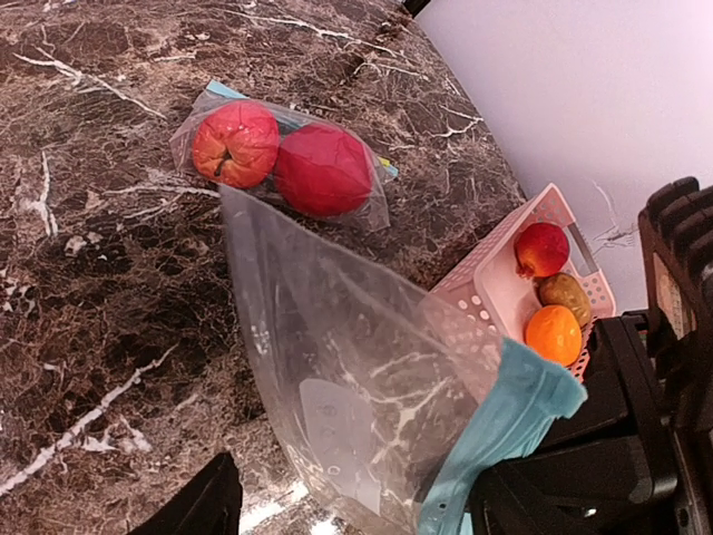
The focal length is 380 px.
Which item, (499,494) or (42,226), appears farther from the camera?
(42,226)

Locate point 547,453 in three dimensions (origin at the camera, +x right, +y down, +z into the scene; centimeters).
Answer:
(6.2, 5.7, 9.7)

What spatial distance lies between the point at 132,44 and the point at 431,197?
362mm

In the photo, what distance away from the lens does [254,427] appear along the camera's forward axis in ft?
0.789

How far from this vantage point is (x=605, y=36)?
443mm

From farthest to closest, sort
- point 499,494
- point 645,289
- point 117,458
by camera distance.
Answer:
point 645,289, point 117,458, point 499,494

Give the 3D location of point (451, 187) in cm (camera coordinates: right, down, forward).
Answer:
(13.1, -10.1, 46.0)

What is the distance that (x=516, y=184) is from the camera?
0.573 metres

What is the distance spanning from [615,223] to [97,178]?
0.704 m

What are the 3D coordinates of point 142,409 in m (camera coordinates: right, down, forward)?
(-0.128, 0.088, 0.205)

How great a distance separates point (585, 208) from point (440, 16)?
483mm

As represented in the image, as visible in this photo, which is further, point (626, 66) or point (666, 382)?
point (626, 66)

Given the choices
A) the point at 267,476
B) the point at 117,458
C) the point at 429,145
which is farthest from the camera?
the point at 429,145

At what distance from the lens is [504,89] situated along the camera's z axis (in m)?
0.617

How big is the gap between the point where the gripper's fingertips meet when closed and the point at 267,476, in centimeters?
17.5

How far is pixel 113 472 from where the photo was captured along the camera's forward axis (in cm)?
18.0

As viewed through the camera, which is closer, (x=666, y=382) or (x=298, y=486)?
(x=666, y=382)

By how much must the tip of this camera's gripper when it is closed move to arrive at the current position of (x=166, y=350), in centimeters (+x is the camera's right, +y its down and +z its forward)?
(-12.0, -0.1, 13.5)

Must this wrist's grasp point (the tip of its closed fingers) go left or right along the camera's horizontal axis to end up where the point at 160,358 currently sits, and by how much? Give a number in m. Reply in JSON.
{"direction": "left", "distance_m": 0.123}

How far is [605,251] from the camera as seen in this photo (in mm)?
559

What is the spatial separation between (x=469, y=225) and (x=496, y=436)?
399 mm

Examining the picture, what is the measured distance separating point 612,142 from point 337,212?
51.6cm

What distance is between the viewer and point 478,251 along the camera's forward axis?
0.390 metres

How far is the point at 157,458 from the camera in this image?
19.9cm

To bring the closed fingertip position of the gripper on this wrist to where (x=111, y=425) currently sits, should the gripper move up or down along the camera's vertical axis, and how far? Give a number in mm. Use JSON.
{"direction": "down", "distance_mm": 42}

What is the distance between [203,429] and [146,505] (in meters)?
0.065

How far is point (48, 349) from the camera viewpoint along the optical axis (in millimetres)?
183
